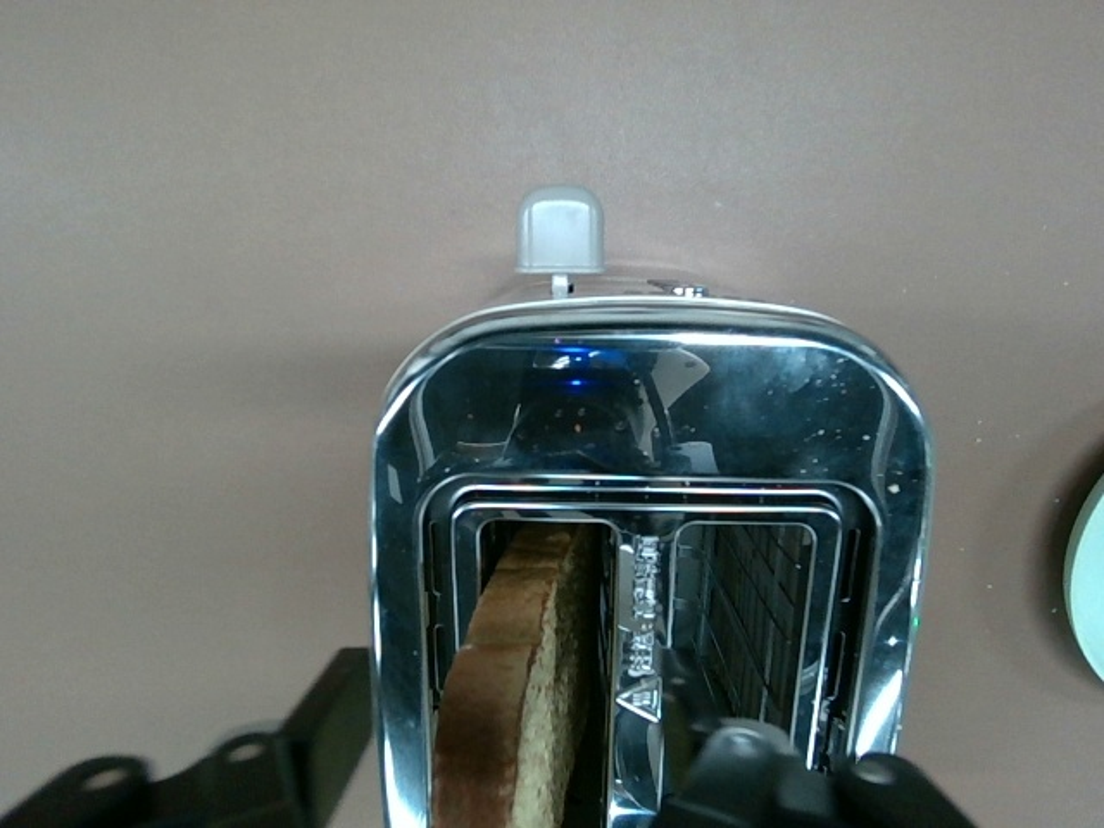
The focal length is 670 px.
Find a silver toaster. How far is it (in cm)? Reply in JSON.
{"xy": [742, 444], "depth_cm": 16.7}
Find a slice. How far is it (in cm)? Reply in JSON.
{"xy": [511, 716], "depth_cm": 14.8}
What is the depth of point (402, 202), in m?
0.332
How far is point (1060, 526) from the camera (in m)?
0.366
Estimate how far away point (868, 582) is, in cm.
17.9
